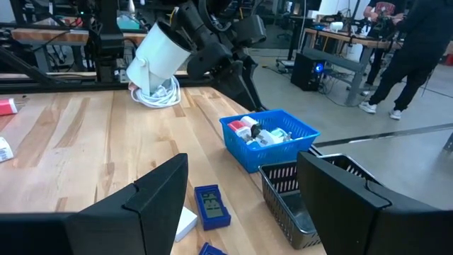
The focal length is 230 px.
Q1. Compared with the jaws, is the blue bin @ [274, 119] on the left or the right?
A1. right

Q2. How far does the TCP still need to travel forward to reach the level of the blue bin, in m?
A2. approximately 0.367 meters

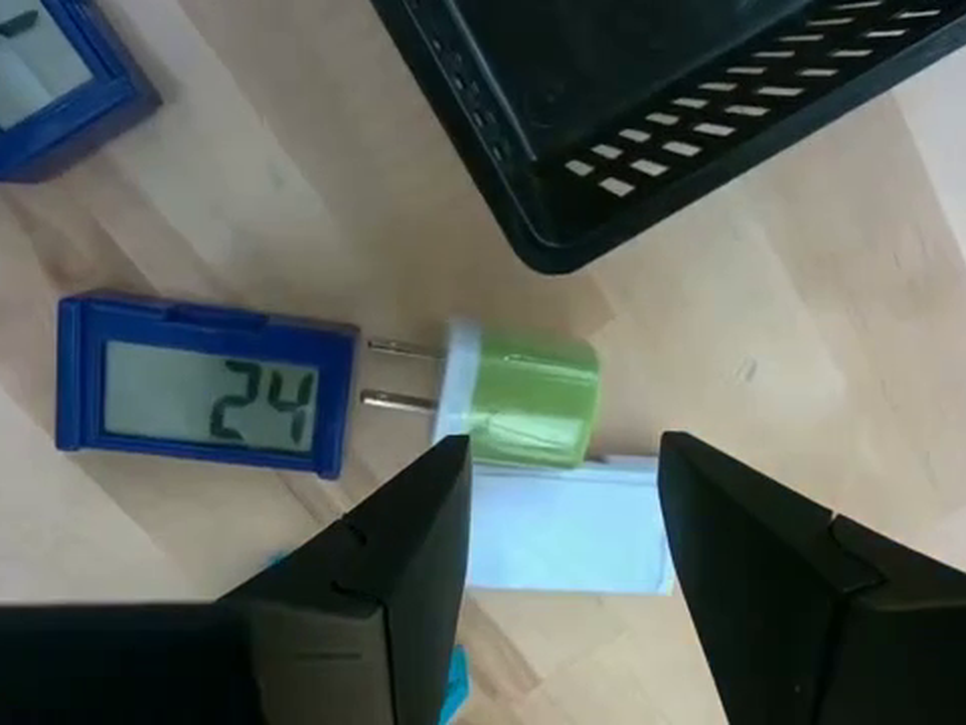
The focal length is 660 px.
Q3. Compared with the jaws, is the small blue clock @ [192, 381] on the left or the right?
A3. left

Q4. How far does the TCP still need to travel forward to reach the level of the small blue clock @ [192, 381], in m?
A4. approximately 0.045 meters

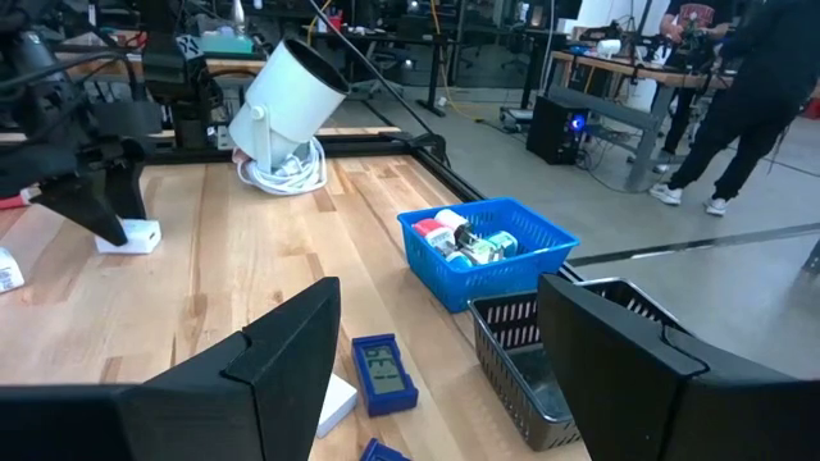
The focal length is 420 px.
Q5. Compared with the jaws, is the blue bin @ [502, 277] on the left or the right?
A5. right

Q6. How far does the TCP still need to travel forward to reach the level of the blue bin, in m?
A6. approximately 0.245 meters

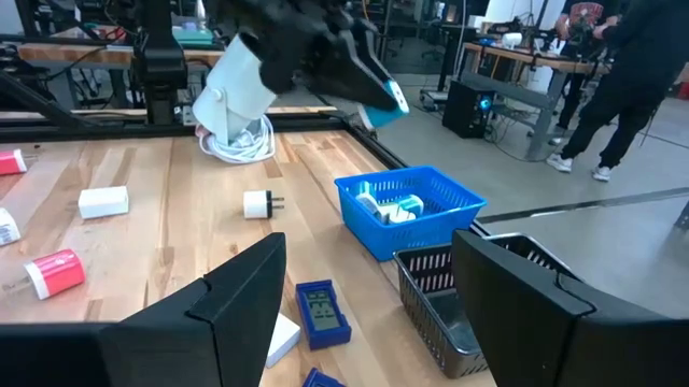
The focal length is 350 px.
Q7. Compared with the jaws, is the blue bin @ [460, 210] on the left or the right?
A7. right

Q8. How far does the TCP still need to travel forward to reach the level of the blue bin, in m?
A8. approximately 0.264 meters

